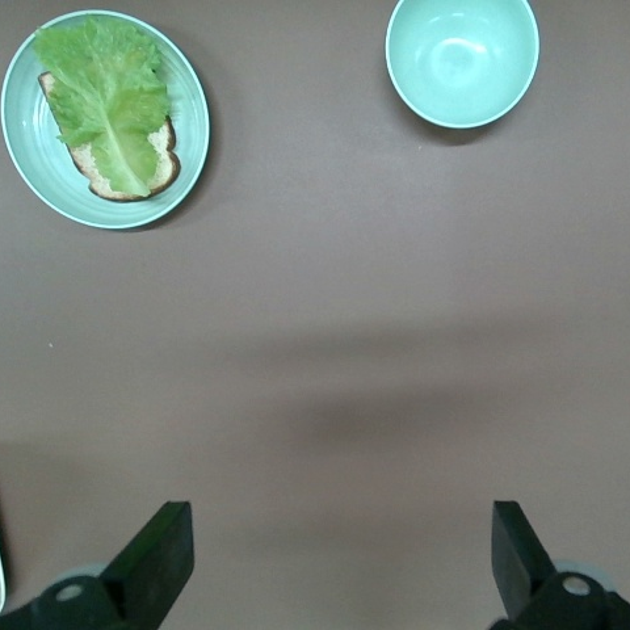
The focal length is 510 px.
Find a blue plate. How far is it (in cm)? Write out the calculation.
Position in the image: (460, 55)
Edge pixels: (387, 64), (536, 64)
Span in the image = 536 - 387 = 149 px
Real span ~ 13.2 cm
Distance = focal length * real span / span in the image = 510 * 13.2 / 149 = 45.2 cm
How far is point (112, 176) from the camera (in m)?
0.48
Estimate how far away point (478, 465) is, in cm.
56.0
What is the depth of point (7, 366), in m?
0.55
